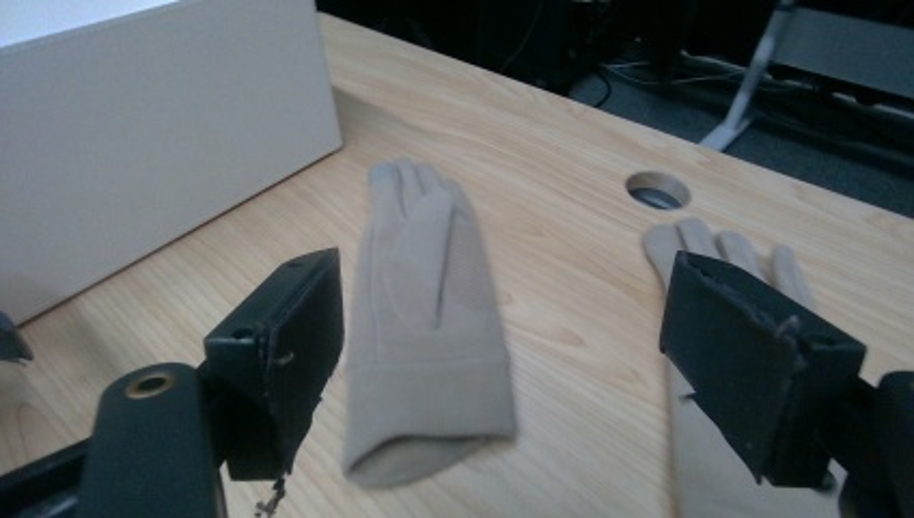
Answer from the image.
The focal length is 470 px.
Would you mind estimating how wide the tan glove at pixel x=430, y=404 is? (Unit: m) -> Probably around 0.089 m.
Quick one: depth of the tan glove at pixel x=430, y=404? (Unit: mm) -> It's about 230 mm away.
